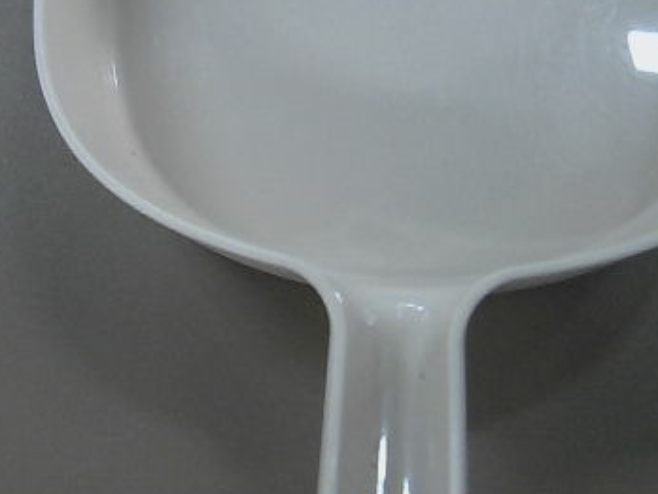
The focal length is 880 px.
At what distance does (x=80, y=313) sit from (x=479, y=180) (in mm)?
132

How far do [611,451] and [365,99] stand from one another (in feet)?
0.42

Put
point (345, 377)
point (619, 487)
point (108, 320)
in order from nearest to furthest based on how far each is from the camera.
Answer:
point (345, 377)
point (619, 487)
point (108, 320)

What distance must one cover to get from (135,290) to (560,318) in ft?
0.42

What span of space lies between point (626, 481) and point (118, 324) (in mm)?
155

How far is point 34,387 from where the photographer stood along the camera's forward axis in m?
0.27

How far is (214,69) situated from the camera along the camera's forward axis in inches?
11.41

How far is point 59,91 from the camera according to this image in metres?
0.24

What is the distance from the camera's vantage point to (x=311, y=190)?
278mm

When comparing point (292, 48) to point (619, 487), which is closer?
point (619, 487)

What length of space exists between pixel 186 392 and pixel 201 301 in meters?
0.03

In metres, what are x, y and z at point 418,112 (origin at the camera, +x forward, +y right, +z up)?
(0.282, 0.028, 0.043)

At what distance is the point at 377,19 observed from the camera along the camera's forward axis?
29.1 cm

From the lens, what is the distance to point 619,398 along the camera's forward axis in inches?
10.20

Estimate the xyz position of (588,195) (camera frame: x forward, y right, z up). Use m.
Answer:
(0.272, 0.078, 0.016)

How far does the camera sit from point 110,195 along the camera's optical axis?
0.28 meters

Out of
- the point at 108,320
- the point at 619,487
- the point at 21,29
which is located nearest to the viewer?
the point at 619,487

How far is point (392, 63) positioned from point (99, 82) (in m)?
0.10

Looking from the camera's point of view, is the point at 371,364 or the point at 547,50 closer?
the point at 371,364

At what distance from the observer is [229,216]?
27.6 centimetres

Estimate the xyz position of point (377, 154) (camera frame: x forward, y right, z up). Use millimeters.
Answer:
(279, 15, 29)

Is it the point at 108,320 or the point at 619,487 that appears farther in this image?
the point at 108,320

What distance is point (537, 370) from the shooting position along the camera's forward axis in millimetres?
262
